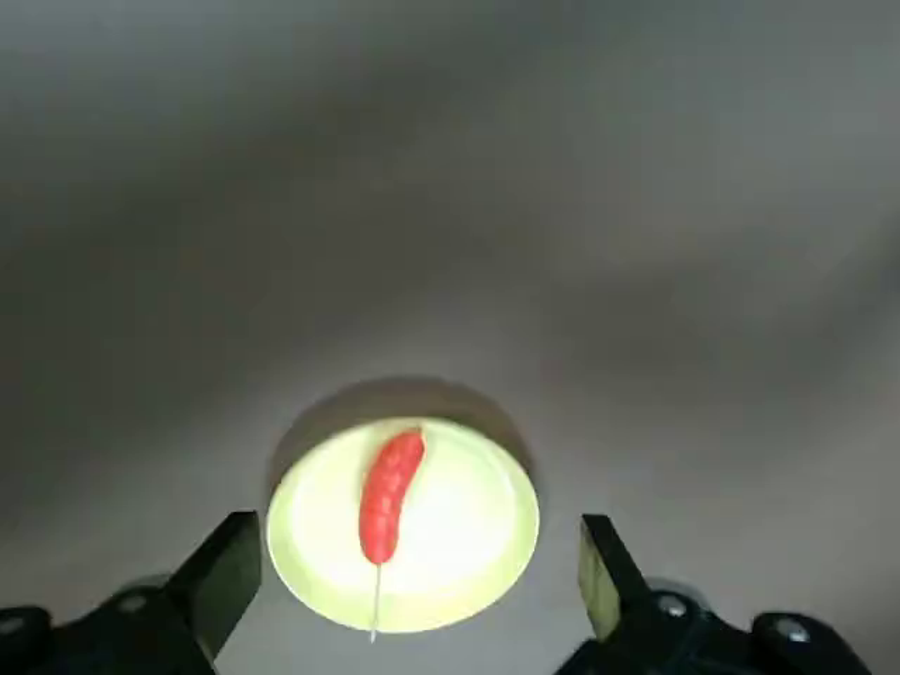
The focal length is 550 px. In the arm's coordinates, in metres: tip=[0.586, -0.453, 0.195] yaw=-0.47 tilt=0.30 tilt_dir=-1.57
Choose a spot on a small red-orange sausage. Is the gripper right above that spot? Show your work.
Small red-orange sausage: at (390, 497)
Spot straight below the gripper: (399, 309)
Gap right in the image ≈ -0.013 m
Gap up in the image ≈ -0.131 m
Image right, in the arm's axes = (cos(yaw), sin(yaw)) = (cos(-0.47), sin(-0.47)) = (0.892, -0.453)
Image up, in the arm's axes = (-sin(yaw), cos(yaw)) = (0.453, 0.892)
Move = gap right × image right + gap up × image up = -0.013 × (0.892, -0.453) + (-0.131) × (0.453, 0.892) = (-0.071, -0.111) m
Target = tip + move = (0.586, -0.453) + (-0.071, -0.111) = (0.515, -0.564) m
Length of the move = √((-0.071)² + (-0.111)²) = 0.132 m
Lined up (within 0.02 m)? 0.132 ≥ 0.02, so no
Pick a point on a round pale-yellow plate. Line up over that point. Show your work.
Round pale-yellow plate: at (478, 529)
Spot straight below the gripper: (399, 309)
Gap right in the image ≈ 0.051 m
Gap up in the image ≈ -0.178 m
Image right, in the arm's axes = (cos(yaw), sin(yaw)) = (cos(-0.47), sin(-0.47)) = (0.892, -0.453)
Image up, in the arm's axes = (-sin(yaw), cos(yaw)) = (0.453, 0.892)
Move = gap right × image right + gap up × image up = 0.051 × (0.892, -0.453) + (-0.178) × (0.453, 0.892) = (-0.035, -0.182) m
Target = tip + move = (0.586, -0.453) + (-0.035, -0.182) = (0.551, -0.635) m
Length of the move = √((-0.035)² + (-0.182)²) = 0.185 m
Lined up to begin with (within 0.02 m)? 0.185 ≥ 0.02, so no
